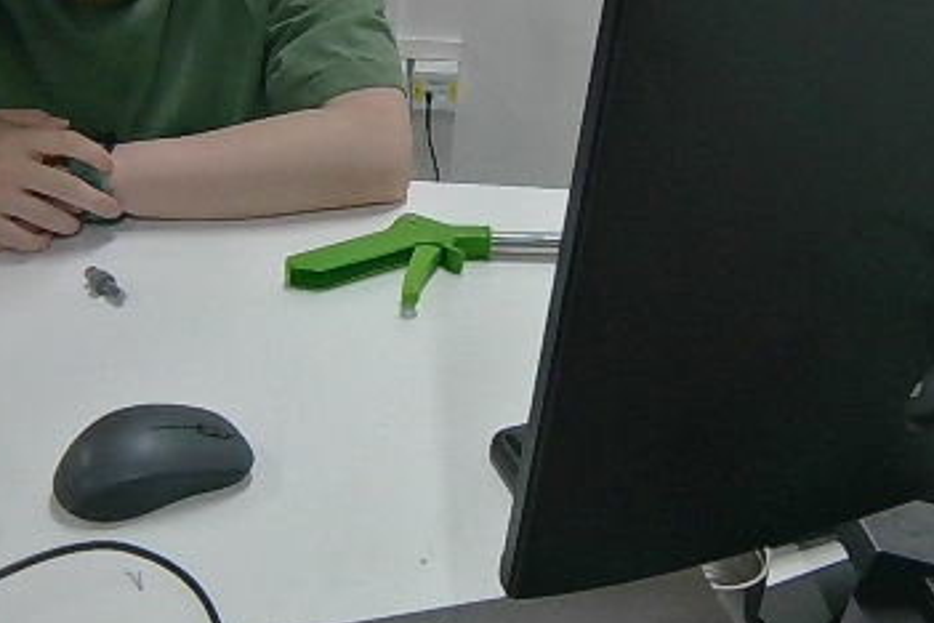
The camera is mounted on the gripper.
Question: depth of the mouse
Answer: approximately 69.1cm

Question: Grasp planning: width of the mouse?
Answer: approximately 5.9cm

